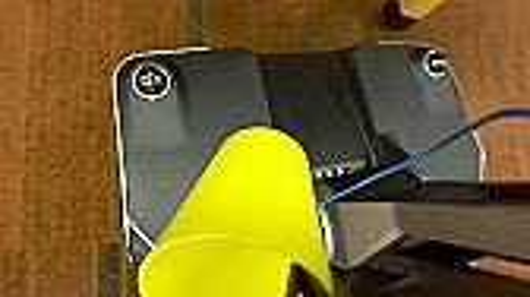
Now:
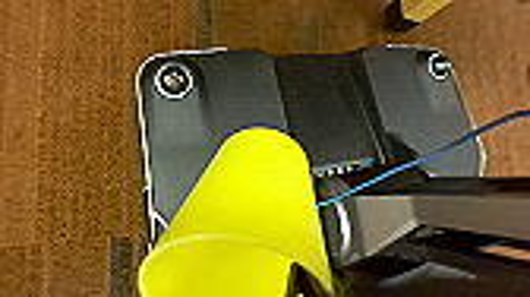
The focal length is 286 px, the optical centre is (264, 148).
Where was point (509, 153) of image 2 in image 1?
[514, 153]
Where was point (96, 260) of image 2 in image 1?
[82, 266]
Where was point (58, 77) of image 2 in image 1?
[44, 79]
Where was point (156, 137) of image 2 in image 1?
[131, 140]
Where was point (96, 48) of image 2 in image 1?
[83, 49]
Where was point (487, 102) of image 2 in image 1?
[491, 101]
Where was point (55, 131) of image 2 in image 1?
[41, 134]
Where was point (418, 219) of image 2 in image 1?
[401, 229]
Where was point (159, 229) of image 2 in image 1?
[134, 237]
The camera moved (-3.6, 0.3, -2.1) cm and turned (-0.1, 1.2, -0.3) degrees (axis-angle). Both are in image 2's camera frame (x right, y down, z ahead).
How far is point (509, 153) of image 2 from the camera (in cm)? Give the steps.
In image 1: (514, 153)
Lens distortion: small
With the camera's turn undone = (514, 153) rotated by (0.1, -1.2, 0.3) degrees = (504, 154)
Disparity in x = 504 − 509 = -5 px, too small to triangulate
Depth by eye ≈ 104.8 cm
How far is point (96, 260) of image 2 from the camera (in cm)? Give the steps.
In image 1: (82, 266)
Lens distortion: small
With the camera's turn undone = (82, 266) rotated by (0.1, -1.2, 0.3) degrees = (73, 266)
Disparity in x = 73 − 96 = -23 px
Pixels from centre = 73 − 264 = -191 px
Depth = (focal length × move right − pixels from centre × move ahead) / disparity = (286 × (-3.6) − (-191) × (-2.1)) / (-23) = (-1029.6 − 401.1) / (-23) = -1430.7 / (-23) = 62.2 cm
